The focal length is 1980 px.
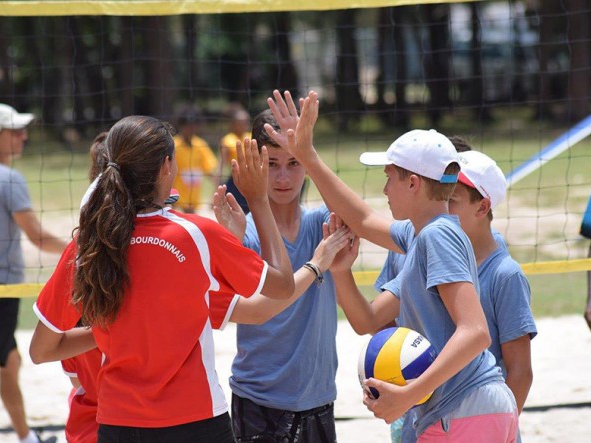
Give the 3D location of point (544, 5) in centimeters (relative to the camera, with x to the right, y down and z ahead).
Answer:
(785, -681, 6245)

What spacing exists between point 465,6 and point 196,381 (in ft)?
214

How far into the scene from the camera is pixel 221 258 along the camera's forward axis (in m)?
5.50

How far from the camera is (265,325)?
23.6ft

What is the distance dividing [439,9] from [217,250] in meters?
68.9

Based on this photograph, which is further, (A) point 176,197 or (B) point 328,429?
(B) point 328,429

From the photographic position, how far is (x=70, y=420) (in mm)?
6447

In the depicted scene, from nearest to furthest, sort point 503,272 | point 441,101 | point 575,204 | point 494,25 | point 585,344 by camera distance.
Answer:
1. point 503,272
2. point 585,344
3. point 575,204
4. point 441,101
5. point 494,25

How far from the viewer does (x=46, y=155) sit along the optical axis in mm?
50511

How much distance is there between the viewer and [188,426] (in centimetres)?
543

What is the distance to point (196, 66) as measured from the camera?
3019 inches

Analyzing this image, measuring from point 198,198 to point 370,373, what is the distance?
16.5 m

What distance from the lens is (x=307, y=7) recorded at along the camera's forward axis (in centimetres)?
1006

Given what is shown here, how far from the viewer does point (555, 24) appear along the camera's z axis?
71296mm

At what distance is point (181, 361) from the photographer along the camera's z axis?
5.39m

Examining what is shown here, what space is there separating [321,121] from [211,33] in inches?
1860

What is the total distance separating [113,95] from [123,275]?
216 ft

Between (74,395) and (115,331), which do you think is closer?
(115,331)

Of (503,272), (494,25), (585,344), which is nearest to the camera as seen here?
(503,272)

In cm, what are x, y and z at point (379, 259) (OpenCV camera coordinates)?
(87, 39, 2042)

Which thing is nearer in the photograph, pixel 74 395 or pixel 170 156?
pixel 170 156

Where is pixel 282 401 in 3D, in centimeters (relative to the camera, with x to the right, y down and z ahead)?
(-5, 64, 704)

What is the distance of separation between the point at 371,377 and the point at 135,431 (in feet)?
2.51
